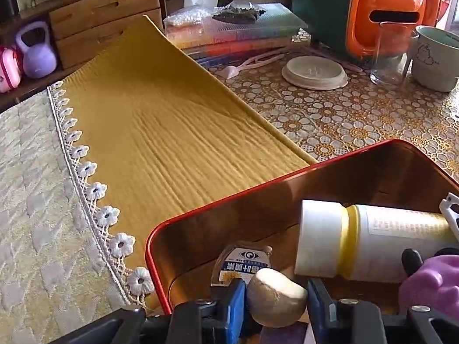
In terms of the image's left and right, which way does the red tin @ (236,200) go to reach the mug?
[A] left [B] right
B
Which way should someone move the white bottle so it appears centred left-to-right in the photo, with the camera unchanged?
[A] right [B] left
B
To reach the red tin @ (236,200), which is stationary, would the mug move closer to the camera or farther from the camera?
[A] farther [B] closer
B
